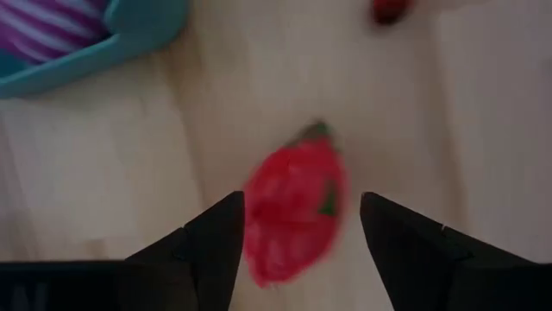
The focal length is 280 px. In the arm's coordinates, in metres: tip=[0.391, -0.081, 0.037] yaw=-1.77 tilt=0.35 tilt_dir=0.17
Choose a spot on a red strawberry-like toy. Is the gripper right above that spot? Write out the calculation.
Red strawberry-like toy: at (293, 212)
Spot straight below the gripper: (304, 203)
Error right in the image: about -0.005 m
Error up in the image: about -0.003 m
Image right, in the arm's axes = (cos(yaw), sin(yaw)) = (cos(-1.77), sin(-1.77)) = (-0.198, -0.980)
Image up, in the arm's axes = (-sin(yaw), cos(yaw)) = (0.980, -0.198)
Move = error right * image right + error up * image up = -0.005 * (-0.198, -0.980) + (-0.003) * (0.980, -0.198) = (-0.002, 0.005) m
Goal = tip + move = (0.391, -0.081) + (-0.002, 0.005) = (0.389, -0.076) m
Length of the move = sqrt((-0.002)^2 + 0.005^2) = 0.005 m
Lined up (within 0.02 m)? 0.005 < 0.02, so yes
